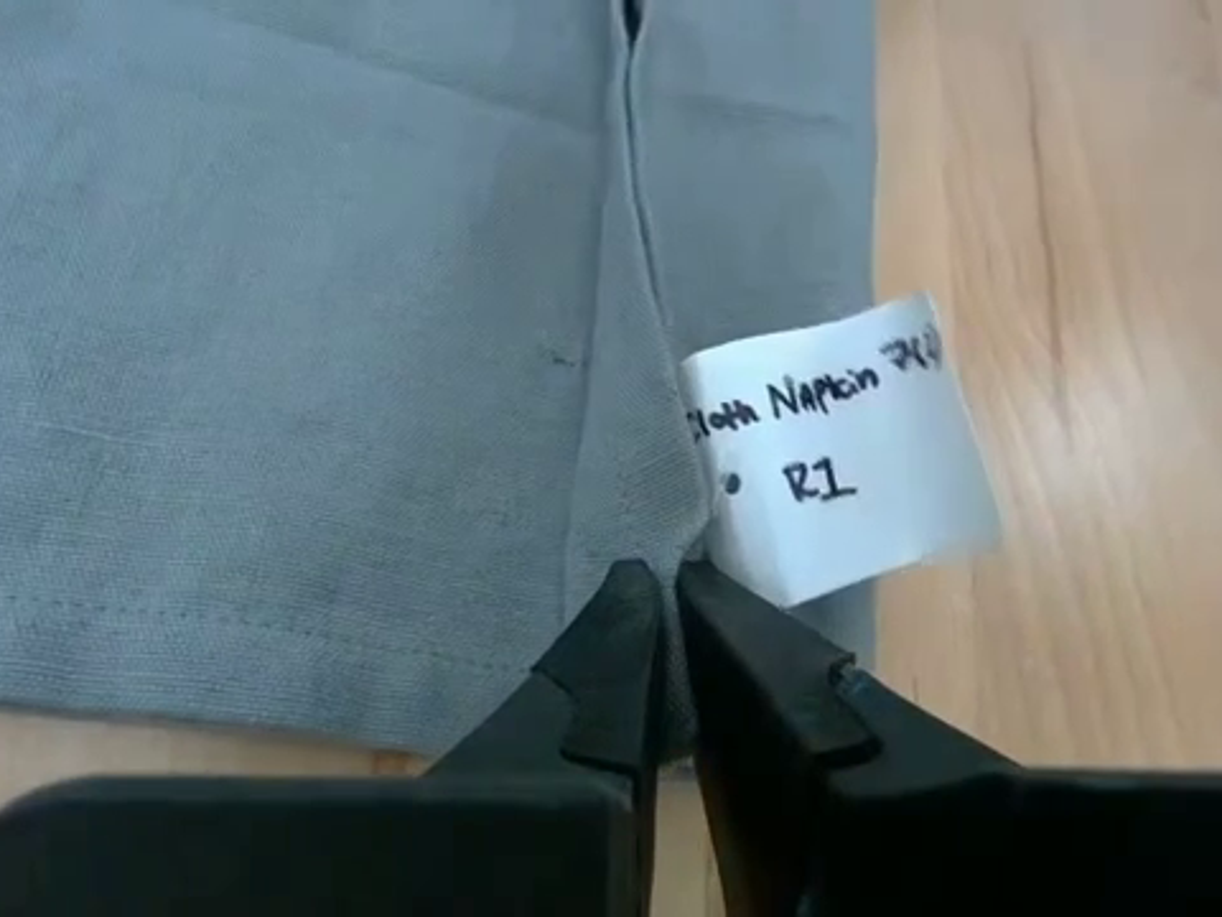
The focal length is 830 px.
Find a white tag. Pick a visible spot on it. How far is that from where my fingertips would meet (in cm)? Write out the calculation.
Where the fingertips would meet: at (658, 611), depth ≈ 11.0 cm
White tag: at (826, 411), depth ≈ 11.5 cm
Forward = object depth - fingertip depth = 11.5 - 11.0 = 0.5 cm
Right of the fingertips ≈ 2.4 cm
Down from the fingertips ≈ -2.7 cm
Total distance = √(forward² + right² + down²) = √(0.5² + 2.4² + (-2.7)²) = 3.6 cm
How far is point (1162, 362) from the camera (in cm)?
18.7
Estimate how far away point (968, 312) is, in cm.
17.4
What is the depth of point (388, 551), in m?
0.117
